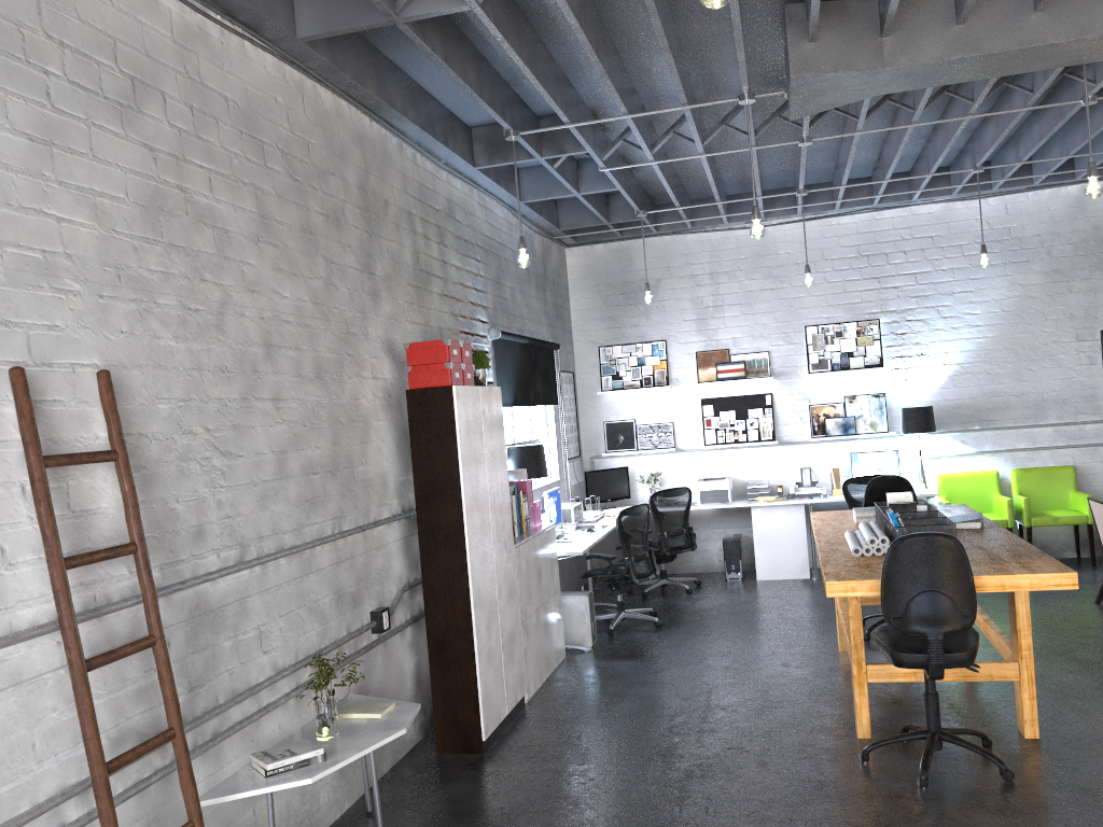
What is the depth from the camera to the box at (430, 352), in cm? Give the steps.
Opposite edges: (406, 354), (460, 350)
Real size across the view ≈ 30.4 cm
Size in pixels = √((460 - 406)² + (354 - 350)²) = 54 px
Focal length ≈ 960 px
Distance = focal length · real size / size in pixels = 960 · 30.4 / 54 = 540.4 cm
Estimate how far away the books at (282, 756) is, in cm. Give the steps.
Opposite edges: (252, 767), (323, 747)
Real size across the view ≈ 29.6 cm
Size in pixels = √((323 - 252)² + (767 - 747)²) = 74 px
Distance = focal length · real size / size in pixels = 960 · 29.6 / 74 = 384.0 cm
